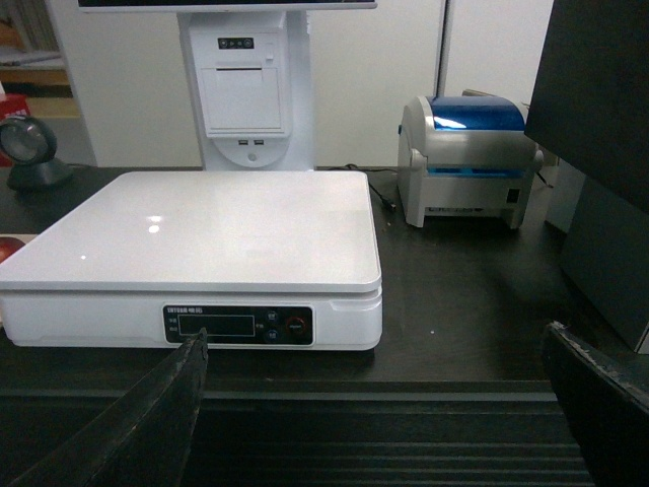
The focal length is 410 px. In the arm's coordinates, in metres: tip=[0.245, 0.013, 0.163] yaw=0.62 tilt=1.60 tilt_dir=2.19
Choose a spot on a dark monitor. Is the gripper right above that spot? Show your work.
Dark monitor: at (598, 153)
Where the gripper would land: below the picture
Offset right in the picture ≈ 0.222 m
Offset up in the picture ≈ 0.290 m
Picture right, in the arm's axes = (cos(yaw), sin(yaw)) = (cos(0.62), sin(0.62)) = (0.814, 0.581)
Picture up, in the arm's axes = (-sin(yaw), cos(yaw)) = (-0.581, 0.814)
Move = offset right * picture right + offset up * picture up = 0.222 * (0.814, 0.581) + 0.290 * (-0.581, 0.814) = (0.012, 0.365) m
Target = tip + move = (0.245, 0.013) + (0.012, 0.365) = (0.257, 0.378) m
Distance to move = sqrt(0.012^2 + 0.365^2) = 0.365 m
Lined up (within 0.02 m)? 0.365 >= 0.02, so no
